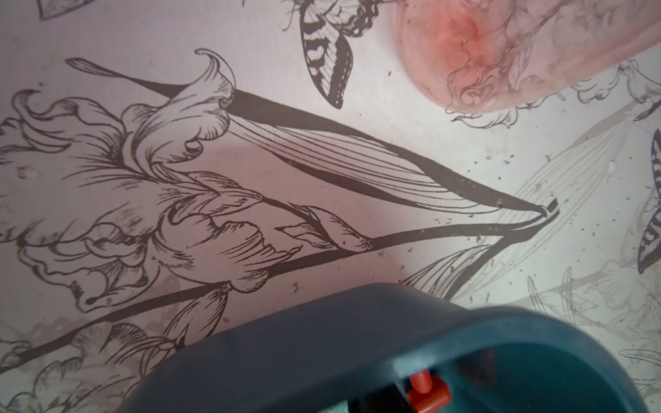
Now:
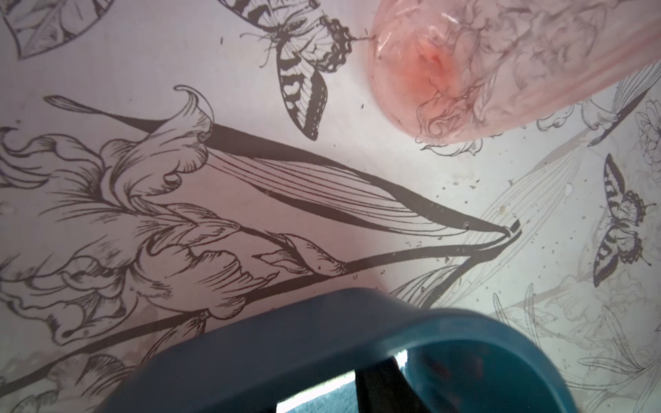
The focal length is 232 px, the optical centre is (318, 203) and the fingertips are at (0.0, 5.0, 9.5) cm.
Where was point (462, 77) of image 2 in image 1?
[496, 43]
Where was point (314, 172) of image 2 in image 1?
[338, 143]
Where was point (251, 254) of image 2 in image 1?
[274, 226]
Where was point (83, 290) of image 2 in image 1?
[106, 257]
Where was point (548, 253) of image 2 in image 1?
[588, 235]
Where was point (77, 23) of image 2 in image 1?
out of view
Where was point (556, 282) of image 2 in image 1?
[597, 267]
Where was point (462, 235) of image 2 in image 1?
[495, 213]
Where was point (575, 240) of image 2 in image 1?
[618, 223]
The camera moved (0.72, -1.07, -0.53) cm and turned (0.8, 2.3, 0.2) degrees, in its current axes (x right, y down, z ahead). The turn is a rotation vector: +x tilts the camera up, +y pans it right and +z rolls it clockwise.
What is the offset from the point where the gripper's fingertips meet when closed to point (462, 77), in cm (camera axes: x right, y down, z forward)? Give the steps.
Match in image 1: (496, 43)
Lens distortion: small
Corrected for the turn = (496, 43) rotated by (-0.8, -2.3, -0.2) degrees = (480, 52)
Shift in y = 52 − 77 = -25 px
Pixels from centre = 52 − 203 = -151 px
Depth = (focal length × move down − pixels from centre × move ahead) / shift = (232 × (-1.07) − (-151) × (-0.53)) / (-25) = (-248.24 − 80.03) / (-25) = -328.27 / (-25) = 13.1 cm
Right of the camera ≈ 8.2 cm
Down from the camera ≈ -6.7 cm
Offset = (right, down, depth) − fingertips = (8.2, -6.7, 13.1) − (0.0, 5.0, 9.5) = (8.2, -11.7, 3.6) cm
Between the fingers? no
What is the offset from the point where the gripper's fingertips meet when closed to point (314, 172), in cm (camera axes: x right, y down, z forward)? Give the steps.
Match in image 1: (338, 143)
Lens distortion: small
Corrected for the turn = (338, 143) rotated by (-0.8, -2.3, -0.2) degrees = (328, 147)
Shift in y = 147 − 172 = -25 px
Pixels from centre = 147 − 203 = -56 px
Depth = (focal length × move down − pixels from centre × move ahead) / shift = (232 × (-1.07) − (-56) × (-0.53)) / (-25) = (-248.24 − 29.68) / (-25) = -277.92 / (-25) = 11.1 cm
Right of the camera = (x − centre x) × depth / focal length = (314 − 318) × 11.1 / 232 = -0.2 cm
Down from the camera = (y − centre y) × depth / focal length = (172 − 203) × 11.1 / 232 = -1.5 cm
Offset = (right, down, depth) − fingertips = (-0.2, -1.5, 11.1) − (0.0, 5.0, 9.5) = (-0.2, -6.5, 1.6) cm
Between the fingers? no
